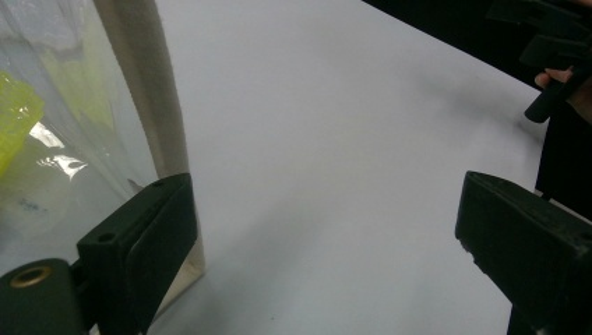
sensor-to-point at (278, 152) distance - 23.5 centimetres
distance between the point at (147, 45) and the point at (524, 239) - 9.6 centimetres
the point at (339, 243) distance from viewpoint - 19.2 centimetres
Euclidean the point at (339, 243)–the point at (278, 152) - 8.4 centimetres
